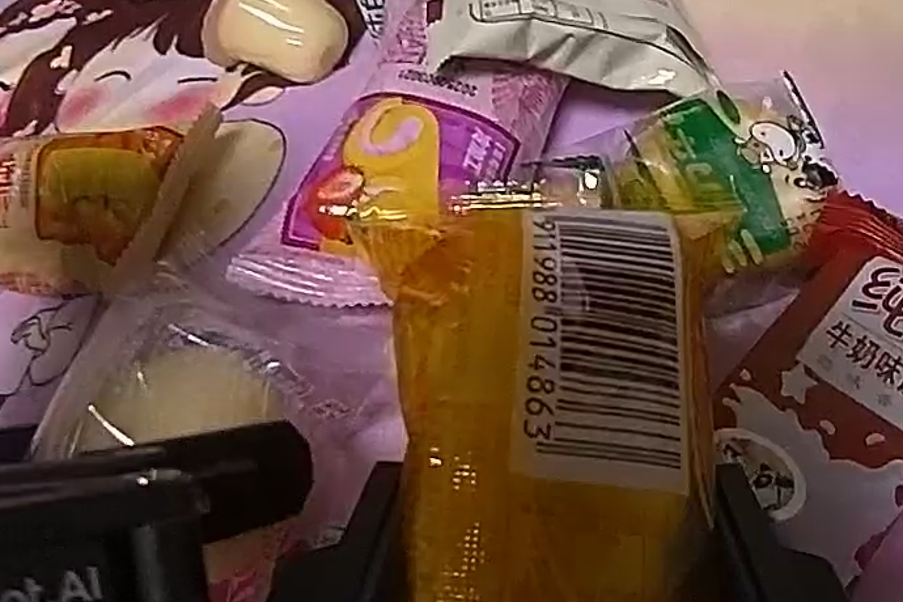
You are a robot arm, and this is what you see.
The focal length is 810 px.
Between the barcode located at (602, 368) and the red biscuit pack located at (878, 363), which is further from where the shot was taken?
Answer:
The red biscuit pack
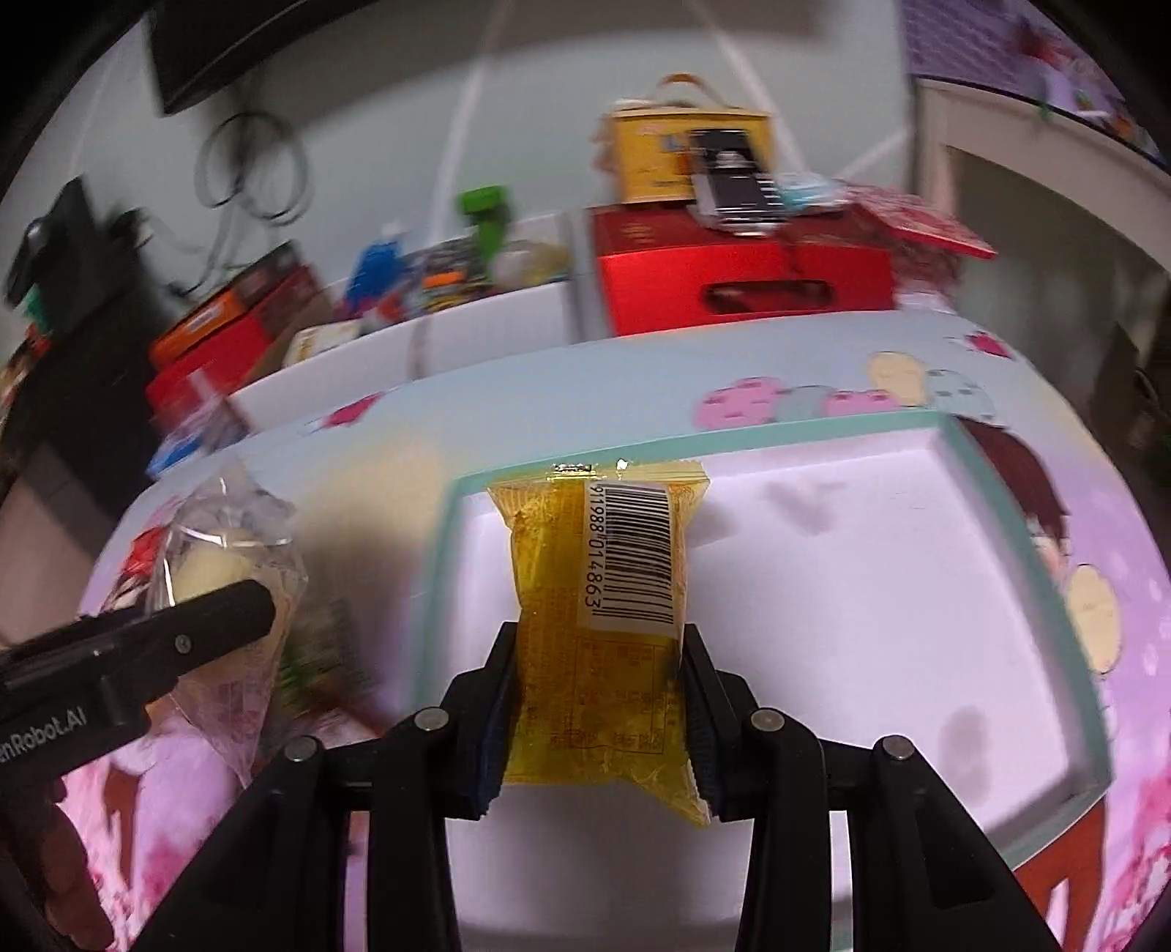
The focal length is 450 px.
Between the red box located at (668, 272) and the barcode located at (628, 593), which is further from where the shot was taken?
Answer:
The red box
